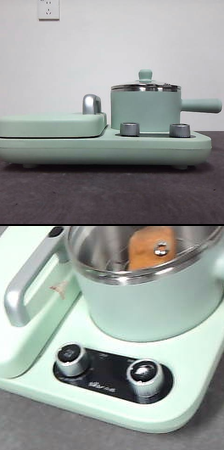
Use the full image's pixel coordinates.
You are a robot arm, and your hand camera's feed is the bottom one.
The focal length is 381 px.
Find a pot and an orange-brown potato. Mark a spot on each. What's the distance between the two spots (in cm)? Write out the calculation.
Pot: at (161, 293), depth: about 34.9 cm
Orange-brown potato: at (152, 250), depth: about 35.4 cm
Difference in the image plane: about 4.2 cm
Depth difference = 35.4 - 34.9 = 0.5 cm
Straight-line distance = sqrt(difference in the image plane^2 + depth difference^2) = sqrt(4.2^2 + 0.5^2) = 4.2 cm
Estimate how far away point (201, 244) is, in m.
0.328
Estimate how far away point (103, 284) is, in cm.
35.7
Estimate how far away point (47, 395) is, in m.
0.413
